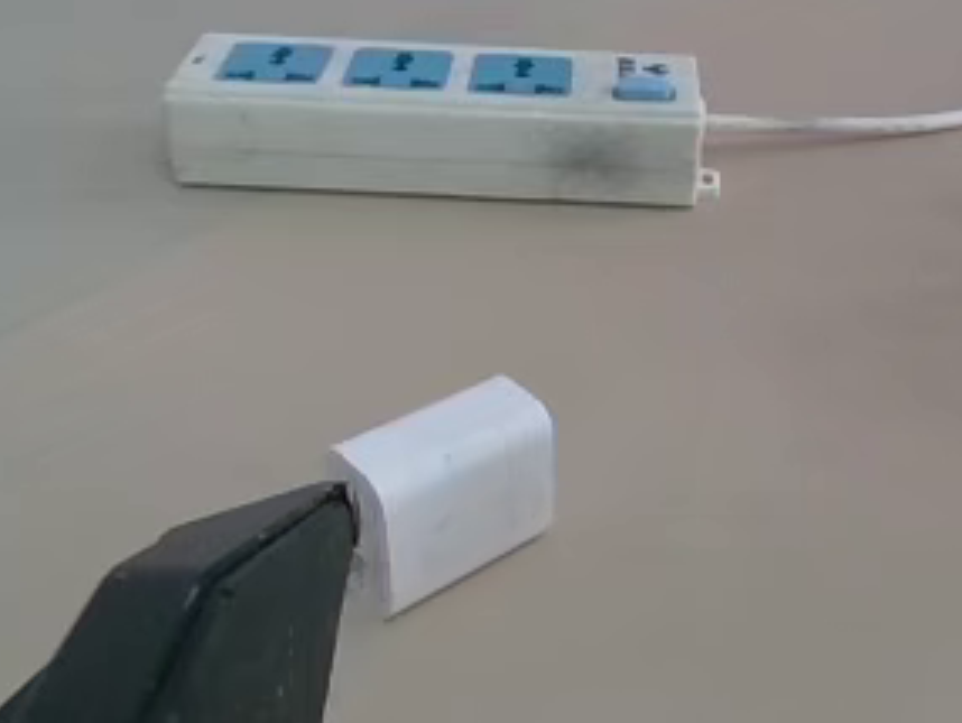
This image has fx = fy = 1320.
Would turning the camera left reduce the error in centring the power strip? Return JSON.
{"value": "yes"}
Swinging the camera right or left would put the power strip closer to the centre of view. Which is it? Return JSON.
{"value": "left"}
